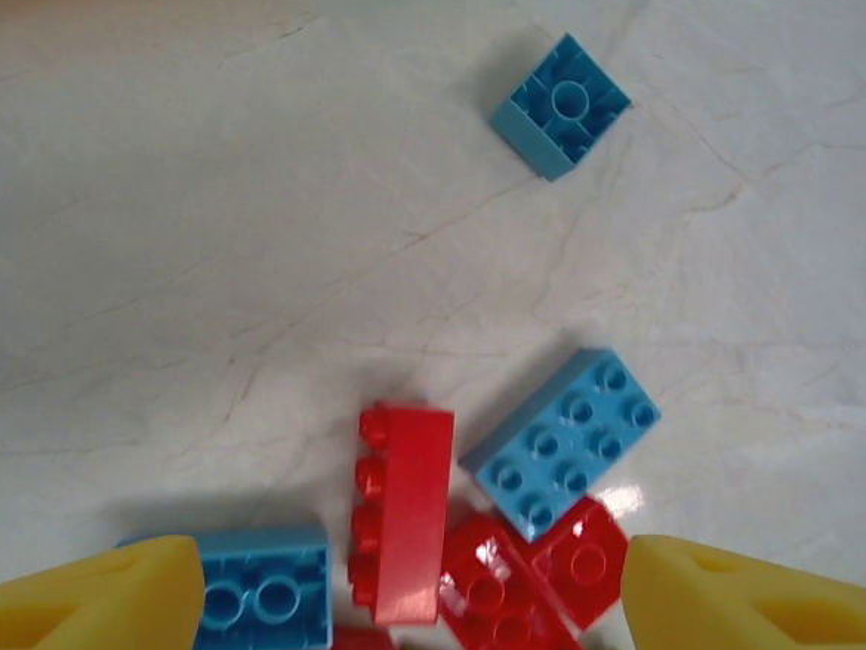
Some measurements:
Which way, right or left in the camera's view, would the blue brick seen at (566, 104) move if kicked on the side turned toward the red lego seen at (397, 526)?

Right.

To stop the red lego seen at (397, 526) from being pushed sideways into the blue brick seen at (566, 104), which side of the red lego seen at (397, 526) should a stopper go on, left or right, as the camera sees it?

Right.

